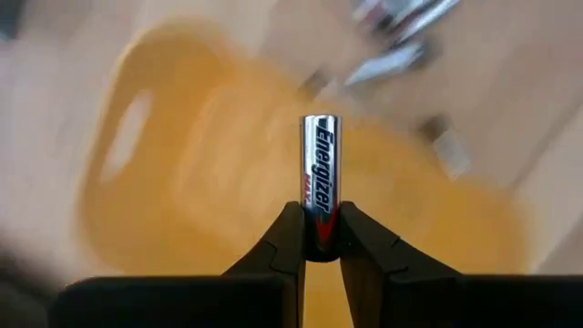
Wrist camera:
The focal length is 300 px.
| point-to-point distance the surface at <313, 277>–the silver cylindrical battery at <319, 186> | 16 cm. |
| point-to-point distance the surface at <148, 59>–the surface at <279, 149> | 12 cm. |
| point-to-point distance the surface at <308, 48>–the surface at <263, 194> | 11 cm. |
